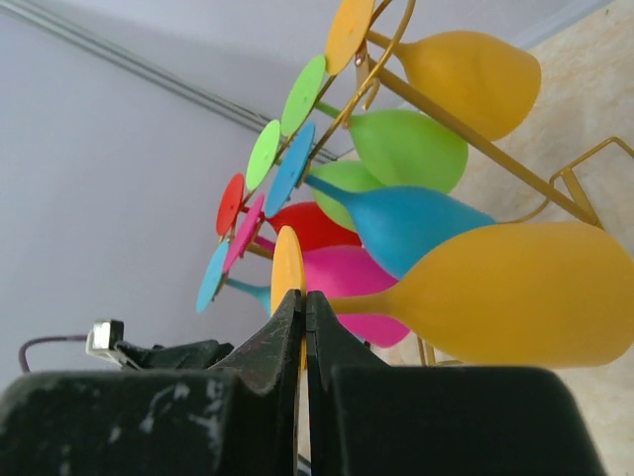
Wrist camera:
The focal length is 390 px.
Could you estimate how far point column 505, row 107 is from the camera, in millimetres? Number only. 318
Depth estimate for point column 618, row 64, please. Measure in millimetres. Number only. 456
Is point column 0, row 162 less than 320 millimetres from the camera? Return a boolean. False
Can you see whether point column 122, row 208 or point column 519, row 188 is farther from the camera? point column 122, row 208
